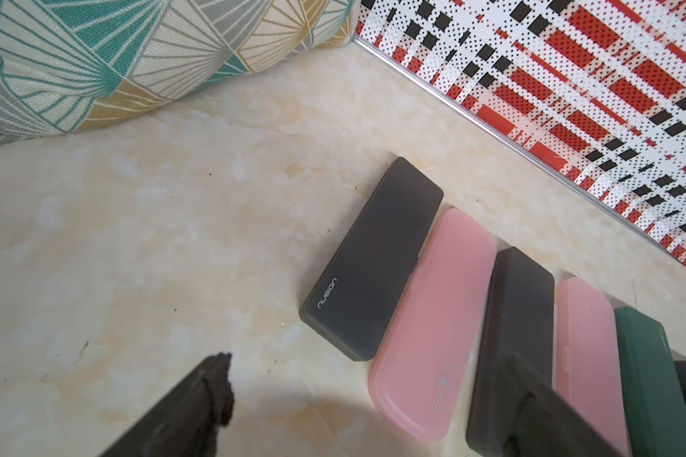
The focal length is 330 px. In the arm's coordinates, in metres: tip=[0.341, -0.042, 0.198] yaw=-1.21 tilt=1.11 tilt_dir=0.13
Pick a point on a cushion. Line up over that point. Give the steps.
Cushion: pixel (108, 2)
Going straight down, the gripper lands at: (250, 401)
Error right in the image ≈ -0.135 m
Error up in the image ≈ 0.181 m
Image right, in the arm's axes = (cos(yaw), sin(yaw)) = (cos(-1.21), sin(-1.21)) = (0.353, -0.936)
Image up, in the arm's axes = (-sin(yaw), cos(yaw)) = (0.936, 0.353)
Move = error right × image right + error up × image up = -0.135 × (0.353, -0.936) + 0.181 × (0.936, 0.353) = (0.122, 0.190) m
Goal = tip + move = (0.341, -0.042) + (0.122, 0.190) = (0.463, 0.148) m
Length of the move = √(0.122² + 0.190²) = 0.226 m
Already lined up (within 0.02 m)? 0.226 ≥ 0.02, so no
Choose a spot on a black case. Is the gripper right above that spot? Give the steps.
Black case: pixel (349, 307)
Going straight down, the gripper lands at: (250, 401)
Error right in the image ≈ 0.064 m
Error up in the image ≈ 0.061 m
Image right, in the arm's axes = (cos(yaw), sin(yaw)) = (cos(-1.21), sin(-1.21)) = (0.353, -0.936)
Image up, in the arm's axes = (-sin(yaw), cos(yaw)) = (0.936, 0.353)
Move = error right × image right + error up × image up = 0.064 × (0.353, -0.936) + 0.061 × (0.936, 0.353) = (0.080, -0.038) m
Goal = tip + move = (0.341, -0.042) + (0.080, -0.038) = (0.421, -0.080) m
Length of the move = √(0.080² + (-0.038)²) = 0.089 m
Lined up (within 0.02 m)? 0.089 ≥ 0.02, so no
